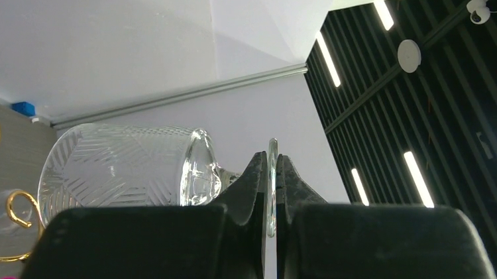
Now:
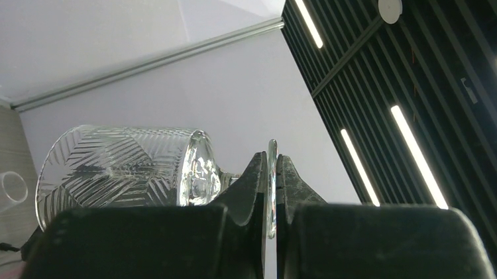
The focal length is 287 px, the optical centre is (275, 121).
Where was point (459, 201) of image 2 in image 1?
hidden
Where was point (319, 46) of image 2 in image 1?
[337, 87]
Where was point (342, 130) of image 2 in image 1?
[353, 169]
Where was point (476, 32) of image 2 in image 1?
[492, 89]
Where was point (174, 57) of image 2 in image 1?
[203, 91]
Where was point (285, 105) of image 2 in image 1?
[302, 146]
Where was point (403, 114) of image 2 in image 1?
[416, 161]
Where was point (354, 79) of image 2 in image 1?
[369, 120]
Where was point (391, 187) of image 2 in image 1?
hidden
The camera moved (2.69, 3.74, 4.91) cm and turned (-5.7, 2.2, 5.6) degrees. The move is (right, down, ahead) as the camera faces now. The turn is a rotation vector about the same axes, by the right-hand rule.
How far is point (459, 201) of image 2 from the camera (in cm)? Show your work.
In image 1: hidden, so can't triangulate
Depth ≈ 208.5 cm
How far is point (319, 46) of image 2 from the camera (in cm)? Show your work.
In image 1: (337, 87)
Lens distortion: small
With the camera's turn undone = (337, 87) rotated by (5.7, -2.2, -5.6) degrees = (322, 53)
Disparity in y = 53 − 46 = 7 px, too small to triangulate
Depth ≈ 321.5 cm
